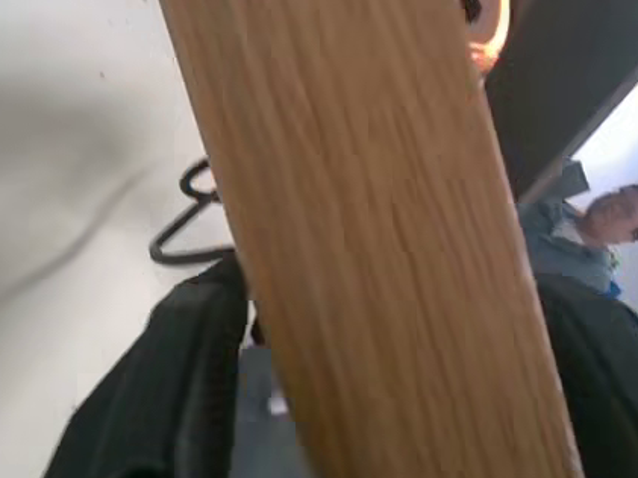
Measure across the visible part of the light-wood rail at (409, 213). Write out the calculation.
Actual size ~ 3.5 cm
Edges: (242, 265), (507, 184)
Apparent size = sqrt((507 - 242)**2 + (265 - 184)**2) = 277 px
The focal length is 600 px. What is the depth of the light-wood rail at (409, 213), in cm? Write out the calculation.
Depth = focal length * actual size / apparent size = 600 * 3.5 / 277 = 7.6 cm
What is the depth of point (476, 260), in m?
0.074
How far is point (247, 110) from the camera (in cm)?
7.9
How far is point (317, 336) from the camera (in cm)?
7.7
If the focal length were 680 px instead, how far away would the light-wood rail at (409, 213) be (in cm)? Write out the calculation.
Depth = focal length * actual size / apparent size = 680 * 3.5 / 277 = 8.6 cm
